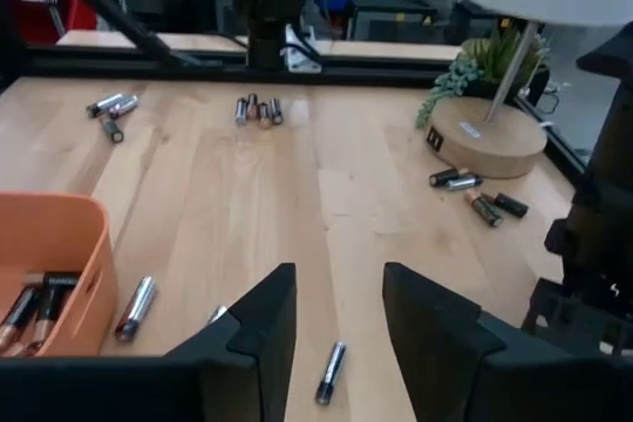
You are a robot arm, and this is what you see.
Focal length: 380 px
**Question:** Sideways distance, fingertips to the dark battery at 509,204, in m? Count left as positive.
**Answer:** -0.200

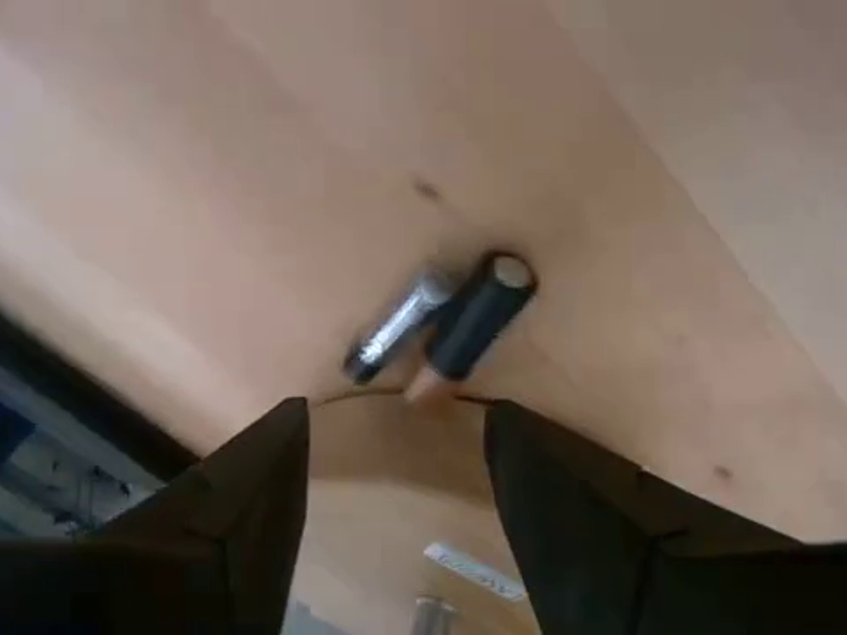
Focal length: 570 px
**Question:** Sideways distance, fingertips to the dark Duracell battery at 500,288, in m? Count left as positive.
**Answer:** -0.021

